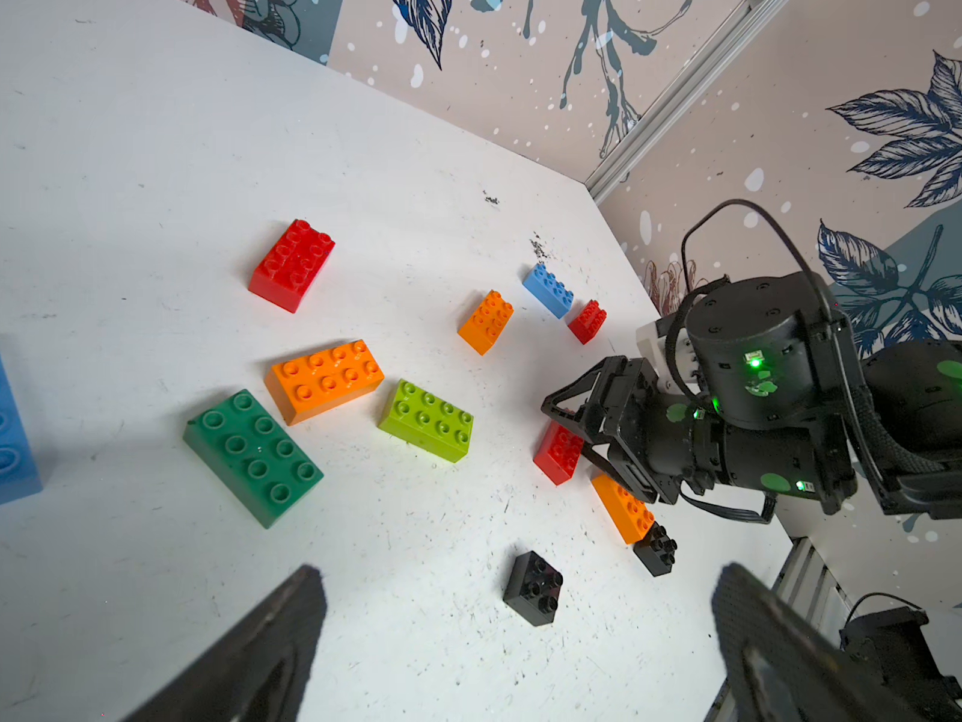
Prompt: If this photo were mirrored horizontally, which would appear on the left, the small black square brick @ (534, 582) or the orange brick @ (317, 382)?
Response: The small black square brick.

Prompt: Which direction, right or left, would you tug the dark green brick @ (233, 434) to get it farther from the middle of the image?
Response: Left.

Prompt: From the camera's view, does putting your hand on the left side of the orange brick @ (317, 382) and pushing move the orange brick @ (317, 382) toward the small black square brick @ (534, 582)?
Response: Yes.

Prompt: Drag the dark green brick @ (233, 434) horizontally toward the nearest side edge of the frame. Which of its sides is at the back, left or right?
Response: Right.

